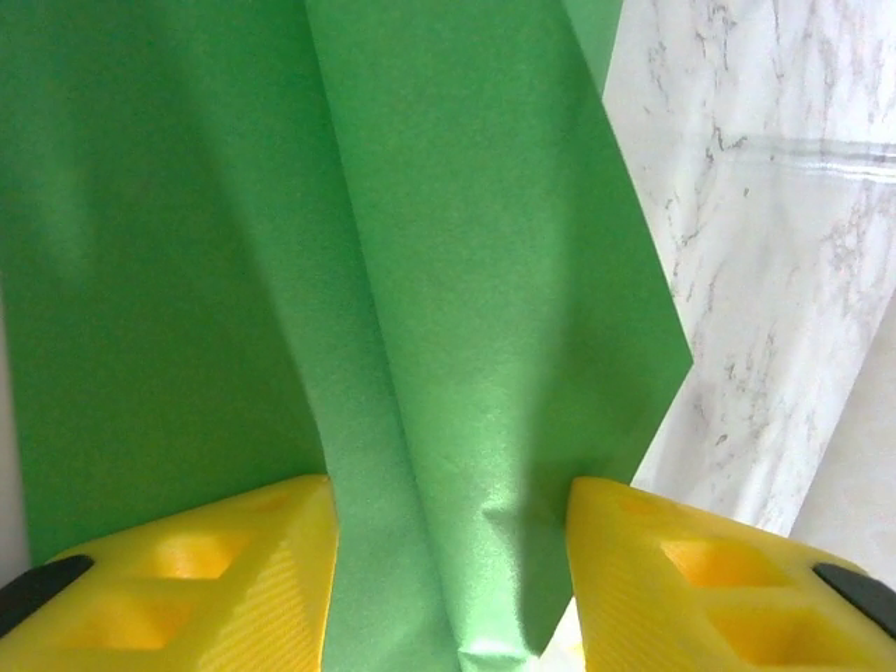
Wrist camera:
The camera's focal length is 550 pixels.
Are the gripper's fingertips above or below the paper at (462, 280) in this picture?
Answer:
Below
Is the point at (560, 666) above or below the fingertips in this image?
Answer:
Below
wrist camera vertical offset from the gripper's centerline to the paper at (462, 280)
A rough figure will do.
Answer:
Up by 0.04m
